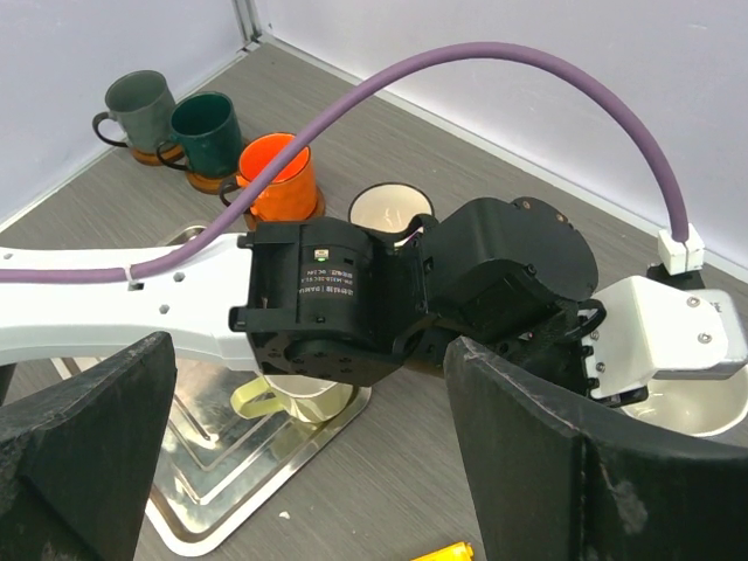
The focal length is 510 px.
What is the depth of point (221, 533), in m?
0.478
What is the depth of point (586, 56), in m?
0.539
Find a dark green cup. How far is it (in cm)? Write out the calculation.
Location: (195, 113)
Edges: (194, 172), (219, 93)
Span in the image = √((219 - 194)² + (172 - 93)²) = 83 px
True span ≈ 11.2 cm
Depth = focal length · true span / span in the image = 510 · 11.2 / 83 = 68.8 cm
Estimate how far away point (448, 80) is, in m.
0.696
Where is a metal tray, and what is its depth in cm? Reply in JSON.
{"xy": [230, 456], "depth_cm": 52.1}
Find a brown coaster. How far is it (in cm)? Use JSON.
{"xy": [147, 158], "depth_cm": 76.1}
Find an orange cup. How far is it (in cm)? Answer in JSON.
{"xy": [285, 203], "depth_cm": 61.3}
